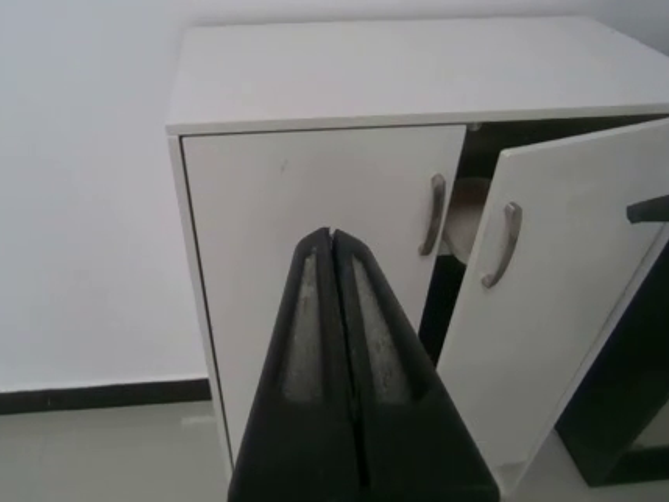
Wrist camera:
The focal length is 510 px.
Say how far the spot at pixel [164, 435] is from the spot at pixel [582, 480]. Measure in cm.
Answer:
73 cm
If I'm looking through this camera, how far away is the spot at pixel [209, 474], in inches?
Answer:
33 in
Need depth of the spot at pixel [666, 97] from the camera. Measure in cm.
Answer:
43 cm
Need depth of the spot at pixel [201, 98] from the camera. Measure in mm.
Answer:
391 mm
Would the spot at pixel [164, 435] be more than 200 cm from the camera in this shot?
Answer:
no
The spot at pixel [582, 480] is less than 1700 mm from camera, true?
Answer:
yes
